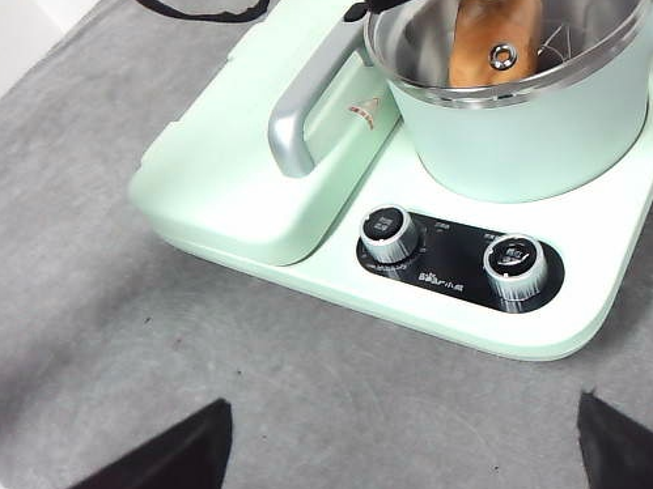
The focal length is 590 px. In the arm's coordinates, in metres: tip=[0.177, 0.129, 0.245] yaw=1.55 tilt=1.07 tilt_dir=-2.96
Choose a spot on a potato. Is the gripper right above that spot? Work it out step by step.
Potato: at (496, 35)
Where the gripper would land: below the image
Gap right in the image ≈ 0.026 m
Gap up in the image ≈ 0.252 m
Image right, in the arm's axes = (cos(yaw), sin(yaw)) = (cos(1.55), sin(1.55)) = (0.021, 1.000)
Image up, in the arm's axes = (-sin(yaw), cos(yaw)) = (-1.000, 0.021)
Move = gap right · image right + gap up · image up = 0.026 · (0.021, 1.000) + 0.252 · (-1.000, 0.021) = (-0.251, 0.031) m
New position = tip + move = (0.177, 0.129) + (-0.251, 0.031) = (-0.074, 0.160) m
Distance to move = √((-0.251)² + 0.031²) = 0.253 m
Lined up (within 0.02 m)? 0.253 ≥ 0.02, so no
